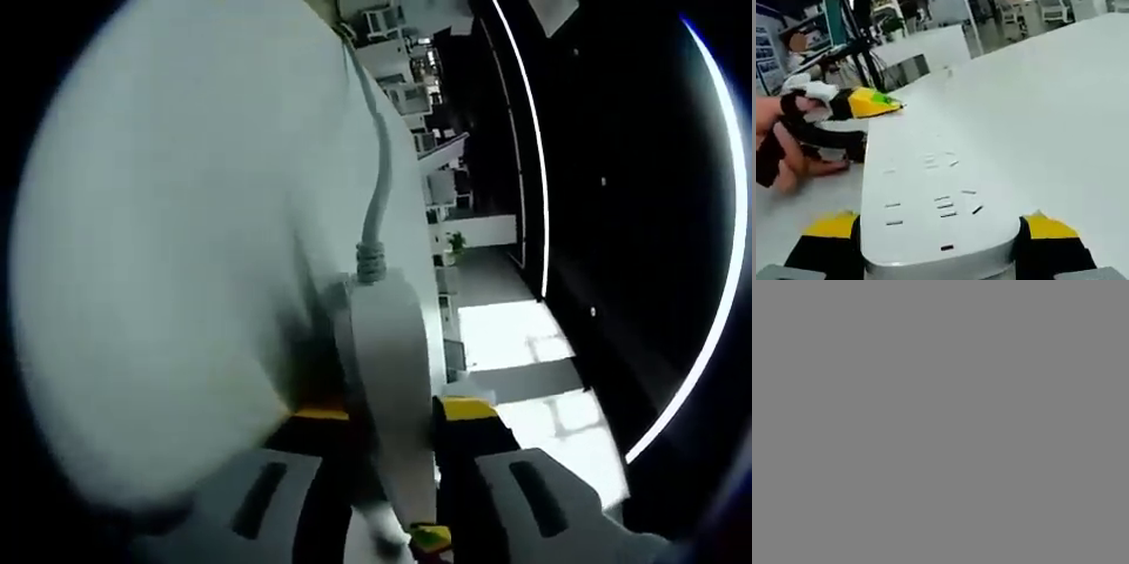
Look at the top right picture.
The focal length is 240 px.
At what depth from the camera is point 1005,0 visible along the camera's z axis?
16.560ft

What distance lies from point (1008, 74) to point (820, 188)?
317mm

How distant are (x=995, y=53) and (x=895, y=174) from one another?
45.3cm

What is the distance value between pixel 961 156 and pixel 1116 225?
0.105m

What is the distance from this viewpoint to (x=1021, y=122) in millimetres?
229

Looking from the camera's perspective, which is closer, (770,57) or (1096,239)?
(1096,239)

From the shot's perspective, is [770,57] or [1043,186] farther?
[770,57]

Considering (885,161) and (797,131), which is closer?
(885,161)

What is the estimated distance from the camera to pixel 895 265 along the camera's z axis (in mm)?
76

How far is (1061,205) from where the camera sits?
0.131 meters

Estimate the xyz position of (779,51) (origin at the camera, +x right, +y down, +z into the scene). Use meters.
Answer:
(-3.136, -1.590, 3.514)

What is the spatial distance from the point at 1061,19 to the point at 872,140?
3645 mm

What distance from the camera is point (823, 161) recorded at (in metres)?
0.242

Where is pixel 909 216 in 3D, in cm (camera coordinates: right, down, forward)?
(-1.4, 3.4, 9.9)

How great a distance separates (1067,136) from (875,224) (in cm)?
16.8

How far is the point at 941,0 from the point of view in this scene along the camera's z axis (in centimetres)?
227.3

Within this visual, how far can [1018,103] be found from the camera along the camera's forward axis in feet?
0.871

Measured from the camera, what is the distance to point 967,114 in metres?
0.284

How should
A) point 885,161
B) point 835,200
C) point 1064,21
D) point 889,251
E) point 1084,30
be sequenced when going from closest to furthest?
point 889,251
point 885,161
point 835,200
point 1084,30
point 1064,21

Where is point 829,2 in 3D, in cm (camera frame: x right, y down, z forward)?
(-42.9, -50.2, 70.0)

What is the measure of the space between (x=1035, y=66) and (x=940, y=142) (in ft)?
0.913

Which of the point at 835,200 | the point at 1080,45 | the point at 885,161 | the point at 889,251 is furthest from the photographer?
the point at 1080,45

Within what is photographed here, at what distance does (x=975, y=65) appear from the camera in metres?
0.467
